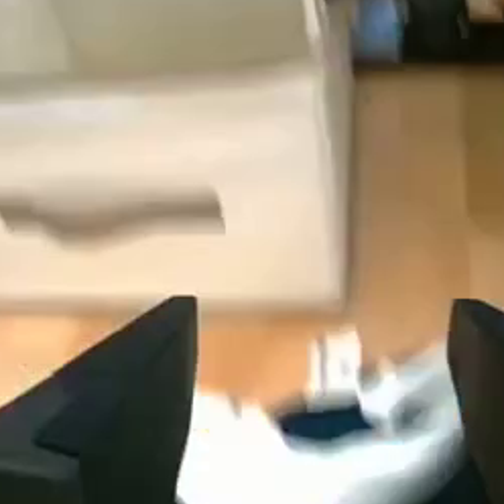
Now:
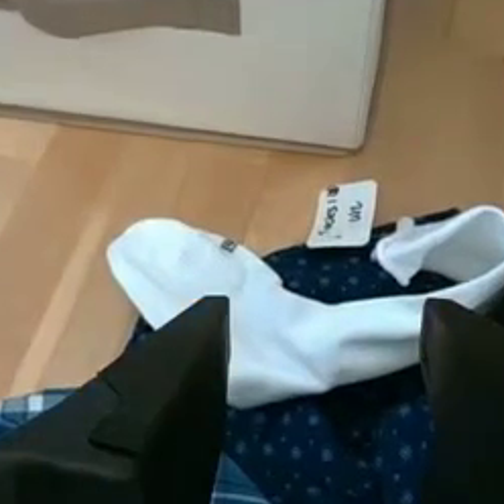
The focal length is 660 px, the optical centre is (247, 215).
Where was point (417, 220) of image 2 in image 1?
[395, 359]
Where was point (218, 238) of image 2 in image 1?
[227, 403]
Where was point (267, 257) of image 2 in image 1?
[272, 413]
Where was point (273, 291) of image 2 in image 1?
[281, 445]
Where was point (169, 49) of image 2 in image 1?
[168, 244]
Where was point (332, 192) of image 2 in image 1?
[324, 346]
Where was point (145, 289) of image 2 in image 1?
hidden
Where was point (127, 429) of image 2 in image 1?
on the gripper
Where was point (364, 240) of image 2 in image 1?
[356, 388]
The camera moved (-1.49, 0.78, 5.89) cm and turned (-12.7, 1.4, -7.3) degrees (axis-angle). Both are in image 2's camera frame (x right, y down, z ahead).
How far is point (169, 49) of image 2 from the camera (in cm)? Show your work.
Match in image 1: (168, 244)
Lens distortion: small
Corrected for the turn = (168, 244) rotated by (12.7, -1.4, 7.3) degrees = (156, 85)
Parallax in y = 85 - 49 = 36 px
Pixels from centre = 85 - 215 = -130 px
Depth = (focal length * move down - pixels from centre * move ahead) / parallax = (660 * 0.78 - (-130) * 5.89) / 36 = (514.8 - (-765.7)) / 36 = 1280.5 / 36 = 35.6 cm
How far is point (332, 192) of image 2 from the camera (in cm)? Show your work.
Match in image 1: (324, 346)
Lens distortion: small
Corrected for the turn = (324, 346) rotated by (12.7, -1.4, 7.3) degrees = (299, 206)
Parallax in x = 299 - 332 = -33 px
Pixels from centre = 299 - 247 = 52 px
Depth = (focal length * move right - pixels from centre * move ahead) / parallax = (660 * (-1.49) - 52 * 5.89) / (-33) = (-983.4 - 306.28) / (-33) = -1289.68 / (-33) = 39.1 cm
